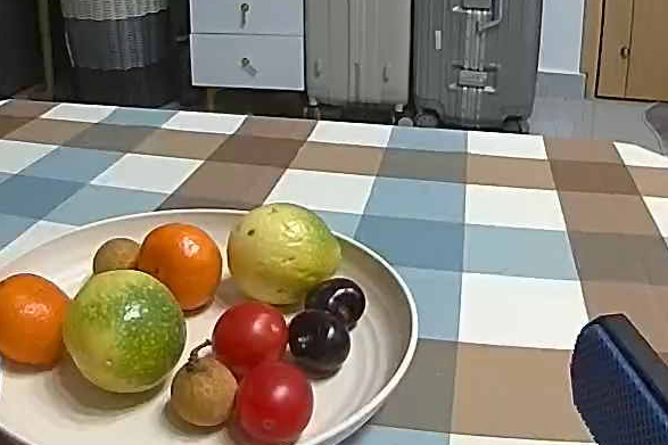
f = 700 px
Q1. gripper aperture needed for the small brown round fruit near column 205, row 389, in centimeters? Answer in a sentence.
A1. The real-world width of the small brown round fruit near column 205, row 389 is close to 2.6 centimeters.

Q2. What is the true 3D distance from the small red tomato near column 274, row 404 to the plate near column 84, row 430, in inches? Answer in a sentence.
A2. Measured point to point, the small red tomato near column 274, row 404 and the plate near column 84, row 430 are 3.0 inches apart.

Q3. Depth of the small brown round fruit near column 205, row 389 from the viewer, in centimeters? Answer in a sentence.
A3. Seen from the camera, the small brown round fruit near column 205, row 389 lies at a depth of 24.3 centimeters.

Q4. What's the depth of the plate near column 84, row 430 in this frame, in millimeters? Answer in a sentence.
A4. The camera is separated from the plate near column 84, row 430 by 244 millimeters.

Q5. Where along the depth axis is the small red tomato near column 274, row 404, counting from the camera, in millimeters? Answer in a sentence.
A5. The estimated depth of the small red tomato near column 274, row 404 from the camera is 231 millimeters.

